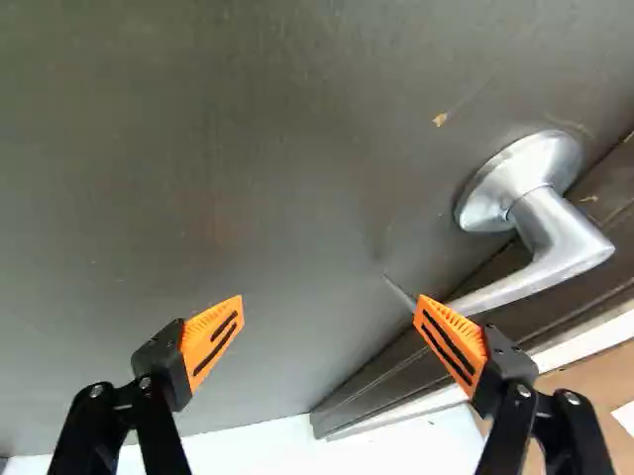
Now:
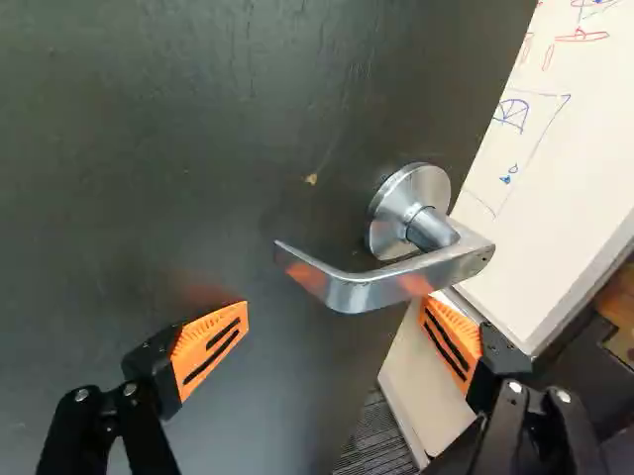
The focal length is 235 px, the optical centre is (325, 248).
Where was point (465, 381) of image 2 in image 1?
on the gripper
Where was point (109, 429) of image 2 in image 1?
on the gripper
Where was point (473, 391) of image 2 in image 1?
on the gripper
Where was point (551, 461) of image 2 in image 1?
on the gripper
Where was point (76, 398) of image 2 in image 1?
on the gripper
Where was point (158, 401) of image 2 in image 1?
on the gripper
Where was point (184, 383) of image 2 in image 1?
on the gripper
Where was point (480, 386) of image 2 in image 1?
on the gripper
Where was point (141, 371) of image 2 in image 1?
on the gripper
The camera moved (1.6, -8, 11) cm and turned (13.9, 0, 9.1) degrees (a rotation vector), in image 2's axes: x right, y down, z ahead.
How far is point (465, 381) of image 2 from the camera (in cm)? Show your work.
In image 1: it moves with the camera, so can't triangulate
Depth by eye ~ 12.4 cm
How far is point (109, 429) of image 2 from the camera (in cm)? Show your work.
In image 1: it moves with the camera, so can't triangulate
Depth by eye ~ 9.6 cm
